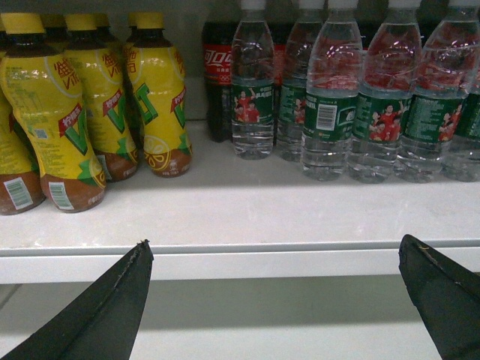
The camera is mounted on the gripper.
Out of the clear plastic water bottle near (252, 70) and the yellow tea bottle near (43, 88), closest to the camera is the yellow tea bottle.
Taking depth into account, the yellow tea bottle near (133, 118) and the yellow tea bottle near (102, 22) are 11.7 centimeters apart.
